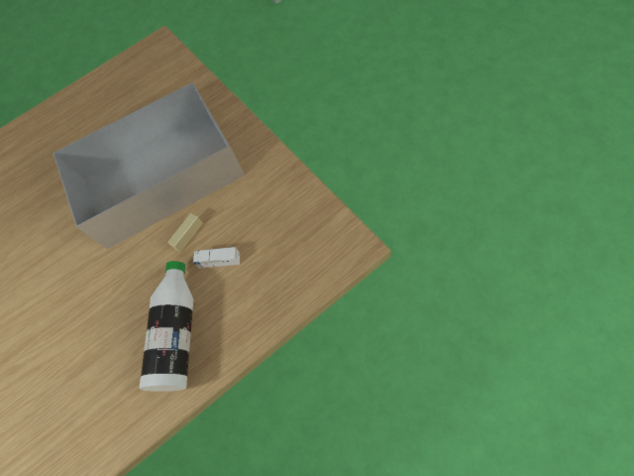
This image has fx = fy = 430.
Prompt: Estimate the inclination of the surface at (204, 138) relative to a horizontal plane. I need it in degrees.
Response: 0 degrees

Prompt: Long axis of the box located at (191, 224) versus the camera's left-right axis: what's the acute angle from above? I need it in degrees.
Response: 58 degrees

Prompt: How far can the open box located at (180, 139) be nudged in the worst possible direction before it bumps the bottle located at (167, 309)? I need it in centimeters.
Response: 10.6 cm

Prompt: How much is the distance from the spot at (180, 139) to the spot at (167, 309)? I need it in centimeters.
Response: 36.3 cm

